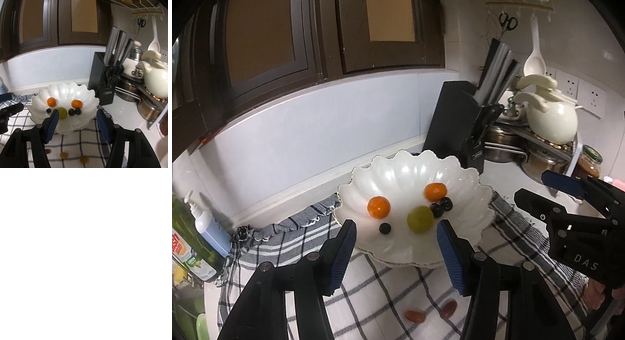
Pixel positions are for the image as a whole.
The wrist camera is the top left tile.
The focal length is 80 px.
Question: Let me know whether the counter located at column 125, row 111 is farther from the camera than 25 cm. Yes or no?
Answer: Yes.

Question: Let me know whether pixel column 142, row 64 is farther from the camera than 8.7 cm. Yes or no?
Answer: Yes.

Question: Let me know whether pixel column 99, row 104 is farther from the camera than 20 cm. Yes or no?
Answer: Yes.

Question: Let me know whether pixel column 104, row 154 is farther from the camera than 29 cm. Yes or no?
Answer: No.

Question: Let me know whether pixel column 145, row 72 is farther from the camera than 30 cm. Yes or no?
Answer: No.

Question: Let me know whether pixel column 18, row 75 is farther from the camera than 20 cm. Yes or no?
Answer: Yes.

